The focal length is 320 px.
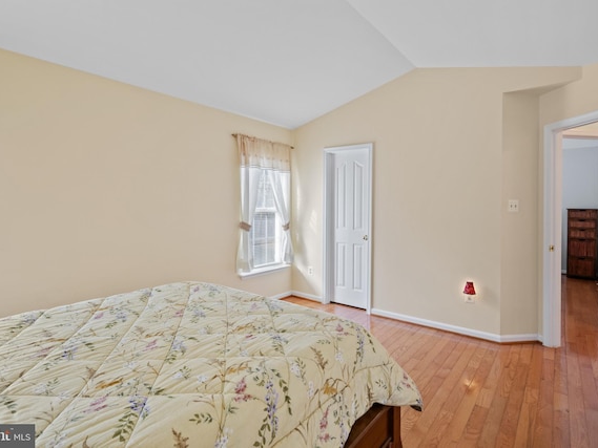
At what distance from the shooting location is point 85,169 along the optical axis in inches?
98.3

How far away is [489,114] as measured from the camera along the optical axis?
2999 mm

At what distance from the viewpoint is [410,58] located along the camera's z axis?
10.2ft

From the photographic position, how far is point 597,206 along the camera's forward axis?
221 inches

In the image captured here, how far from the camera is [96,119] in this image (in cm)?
254

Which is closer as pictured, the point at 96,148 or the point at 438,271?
the point at 96,148

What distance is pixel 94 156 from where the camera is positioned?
254cm

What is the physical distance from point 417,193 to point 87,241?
124 inches

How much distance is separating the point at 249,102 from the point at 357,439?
127 inches

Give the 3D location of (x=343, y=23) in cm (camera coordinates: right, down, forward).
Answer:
(35, -158, 249)

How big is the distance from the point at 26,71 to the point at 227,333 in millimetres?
2351

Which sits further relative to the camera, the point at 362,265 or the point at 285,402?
the point at 362,265

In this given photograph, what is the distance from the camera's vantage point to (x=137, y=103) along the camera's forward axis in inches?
110

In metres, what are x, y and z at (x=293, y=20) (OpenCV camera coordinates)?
(-0.04, -1.53, 2.38)

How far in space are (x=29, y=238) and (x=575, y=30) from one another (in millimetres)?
4095

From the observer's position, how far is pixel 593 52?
2.41 metres

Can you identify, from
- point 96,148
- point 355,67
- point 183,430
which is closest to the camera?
point 183,430

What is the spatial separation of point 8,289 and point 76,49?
5.70ft

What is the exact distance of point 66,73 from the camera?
2383 millimetres

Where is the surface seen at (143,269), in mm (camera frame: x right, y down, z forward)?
(-1416, 413, 2886)

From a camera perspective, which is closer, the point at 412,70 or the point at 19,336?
the point at 19,336

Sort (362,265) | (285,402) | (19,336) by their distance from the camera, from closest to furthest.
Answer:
(285,402) < (19,336) < (362,265)

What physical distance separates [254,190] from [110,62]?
6.20 feet
